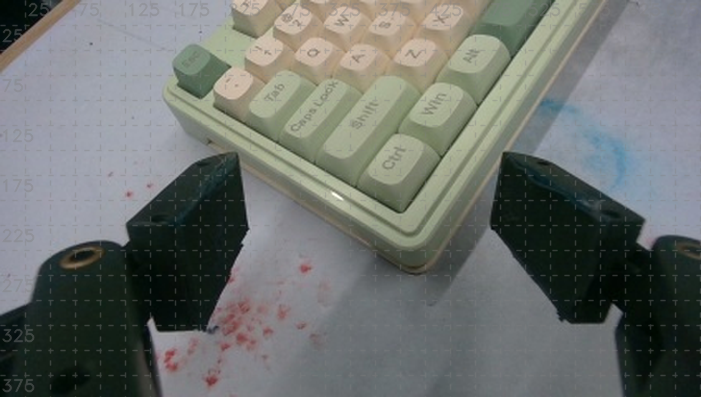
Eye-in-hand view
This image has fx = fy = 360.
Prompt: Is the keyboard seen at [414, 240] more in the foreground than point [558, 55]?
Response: yes

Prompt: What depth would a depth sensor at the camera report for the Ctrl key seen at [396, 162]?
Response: It's 11.1cm away.

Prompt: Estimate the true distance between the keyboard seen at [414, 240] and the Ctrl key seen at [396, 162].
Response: They're about 2.4cm apart.

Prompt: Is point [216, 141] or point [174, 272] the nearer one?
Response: Point [174, 272] is closer.

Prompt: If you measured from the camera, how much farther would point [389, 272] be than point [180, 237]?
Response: That's about 5.4cm.

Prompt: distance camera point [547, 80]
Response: Looks like 13.2cm.

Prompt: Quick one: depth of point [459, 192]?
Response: I'd say 11.1cm.

